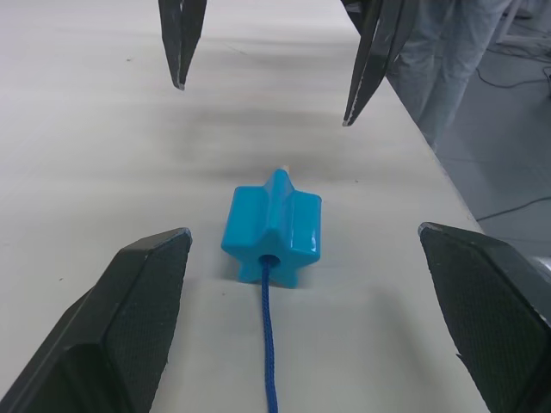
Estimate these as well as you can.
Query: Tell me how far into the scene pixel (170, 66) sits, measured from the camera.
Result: 5.6 in
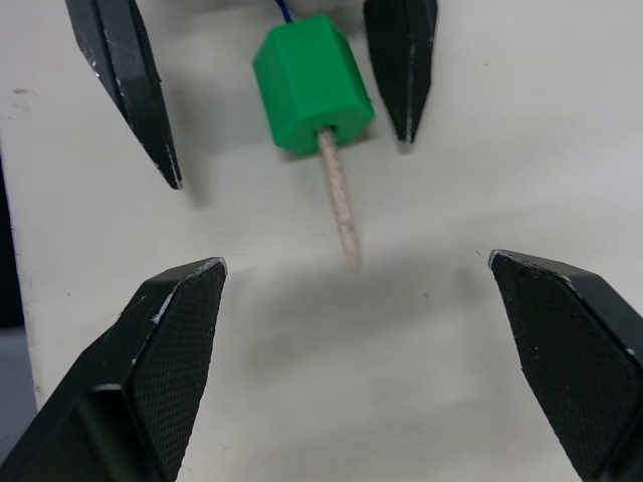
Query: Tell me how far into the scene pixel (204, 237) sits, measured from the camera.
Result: 4.8 in
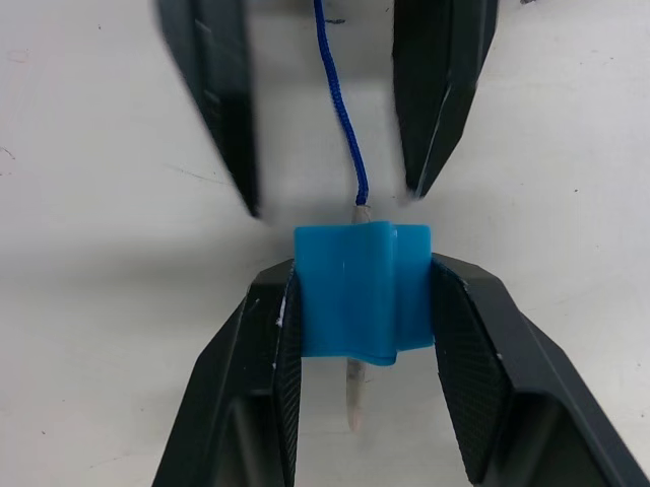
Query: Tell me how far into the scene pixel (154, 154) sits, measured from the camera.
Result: 4.1 in
